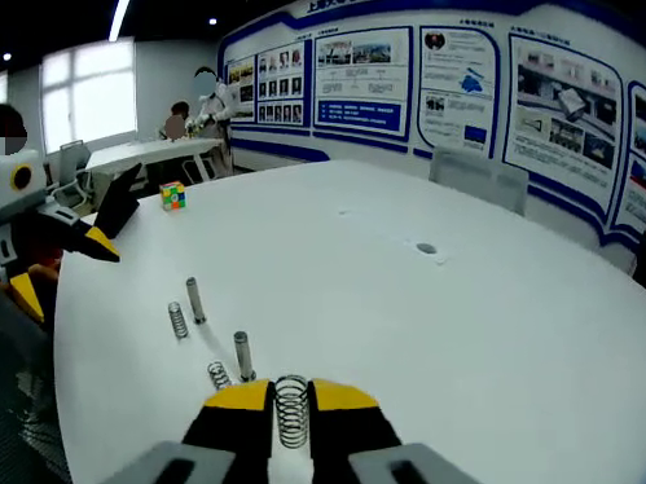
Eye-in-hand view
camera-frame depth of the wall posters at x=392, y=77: 2.0 m
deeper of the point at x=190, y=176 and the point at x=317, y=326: the point at x=190, y=176
